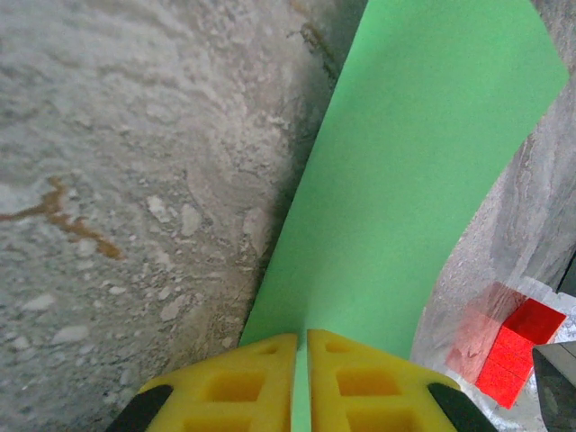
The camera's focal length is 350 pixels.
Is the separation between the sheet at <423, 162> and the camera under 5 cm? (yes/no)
No.

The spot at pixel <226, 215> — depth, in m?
It's 0.062 m away.

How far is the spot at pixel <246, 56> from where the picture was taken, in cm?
Roughly 5.3 cm.

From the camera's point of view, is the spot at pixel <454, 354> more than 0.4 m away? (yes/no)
No.

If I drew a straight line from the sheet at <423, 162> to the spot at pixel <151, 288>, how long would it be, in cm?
Roughly 7.7 cm in a straight line.

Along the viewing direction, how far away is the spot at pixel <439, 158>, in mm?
105 mm or so.

